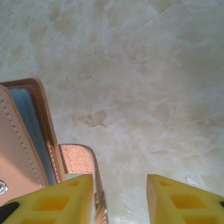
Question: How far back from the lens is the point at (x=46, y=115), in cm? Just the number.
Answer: 9.6

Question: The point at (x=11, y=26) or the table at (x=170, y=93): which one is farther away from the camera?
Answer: point at (x=11, y=26)

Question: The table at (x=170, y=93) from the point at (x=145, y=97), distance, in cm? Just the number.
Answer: 3.5

